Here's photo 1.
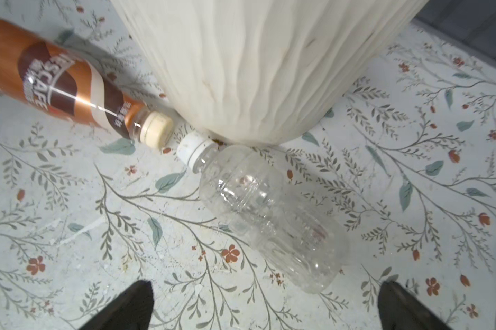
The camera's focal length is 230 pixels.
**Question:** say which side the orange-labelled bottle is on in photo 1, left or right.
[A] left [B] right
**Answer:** A

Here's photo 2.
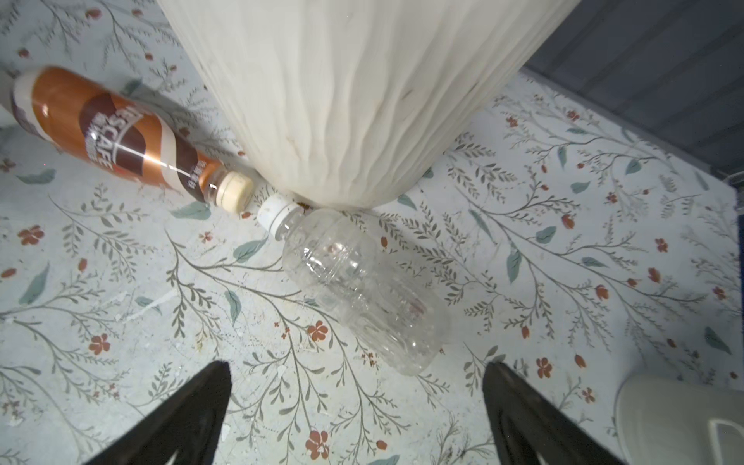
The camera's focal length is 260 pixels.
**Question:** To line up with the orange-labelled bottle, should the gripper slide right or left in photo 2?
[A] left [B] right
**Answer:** A

